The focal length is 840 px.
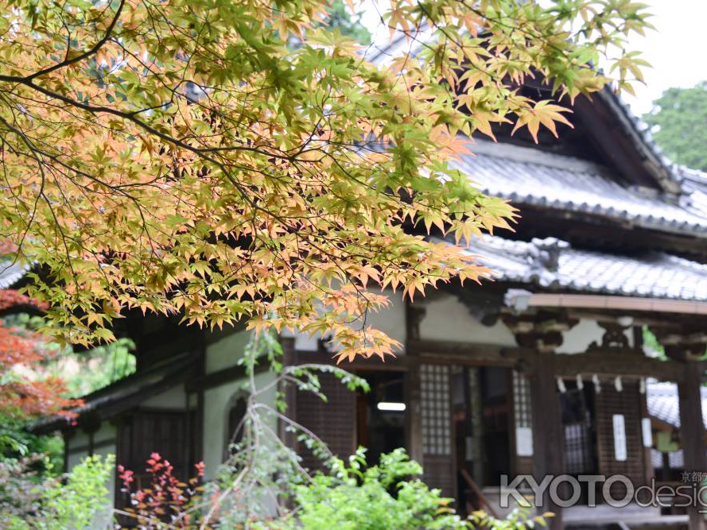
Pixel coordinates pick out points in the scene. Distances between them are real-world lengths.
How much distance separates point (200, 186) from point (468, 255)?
110 cm

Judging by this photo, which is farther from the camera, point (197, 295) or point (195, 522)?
point (195, 522)

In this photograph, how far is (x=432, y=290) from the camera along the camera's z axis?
29.7ft

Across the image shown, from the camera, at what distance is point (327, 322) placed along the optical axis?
3.53 meters

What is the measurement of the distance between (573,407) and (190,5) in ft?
36.2

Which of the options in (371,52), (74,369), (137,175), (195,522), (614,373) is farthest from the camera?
(74,369)

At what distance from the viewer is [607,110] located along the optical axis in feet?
37.3

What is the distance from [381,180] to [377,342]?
1.04 m

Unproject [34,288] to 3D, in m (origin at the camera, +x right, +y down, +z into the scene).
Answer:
(-1.40, 0.10, 3.68)

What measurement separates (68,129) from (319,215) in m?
1.11

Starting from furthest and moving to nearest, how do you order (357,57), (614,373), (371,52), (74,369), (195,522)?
(74,369) → (371,52) → (614,373) → (195,522) → (357,57)

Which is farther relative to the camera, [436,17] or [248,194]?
[248,194]

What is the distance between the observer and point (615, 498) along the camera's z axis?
10.7 metres

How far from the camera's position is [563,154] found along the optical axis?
1242 centimetres

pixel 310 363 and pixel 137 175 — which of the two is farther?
pixel 310 363

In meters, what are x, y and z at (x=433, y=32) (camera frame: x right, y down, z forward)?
(0.25, -0.72, 2.60)

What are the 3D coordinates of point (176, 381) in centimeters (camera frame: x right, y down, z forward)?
(-212, 140, 1005)

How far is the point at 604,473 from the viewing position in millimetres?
10425

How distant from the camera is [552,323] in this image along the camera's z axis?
8615 mm

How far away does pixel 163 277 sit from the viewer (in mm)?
3427

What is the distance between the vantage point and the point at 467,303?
27.9 feet

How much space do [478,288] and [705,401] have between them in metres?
13.2

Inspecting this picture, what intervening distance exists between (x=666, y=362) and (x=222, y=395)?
5.22 metres
